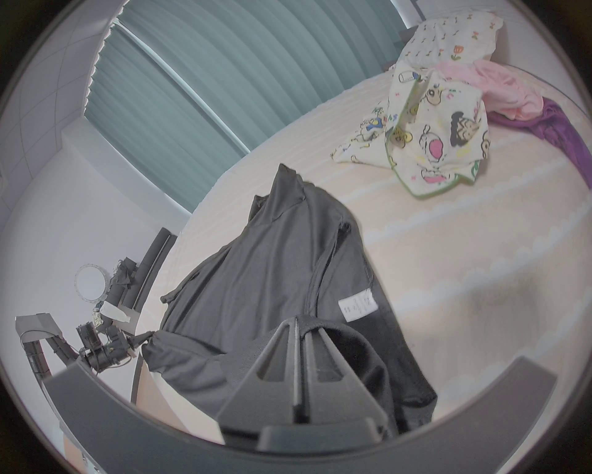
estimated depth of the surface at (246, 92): 1044 mm
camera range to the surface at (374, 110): 328 mm
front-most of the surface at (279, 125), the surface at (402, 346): The surface at (402, 346)
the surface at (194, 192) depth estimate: 2023 mm
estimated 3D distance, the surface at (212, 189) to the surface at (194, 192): 1057 mm
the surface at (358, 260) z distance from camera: 161 mm
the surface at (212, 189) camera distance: 1280 mm
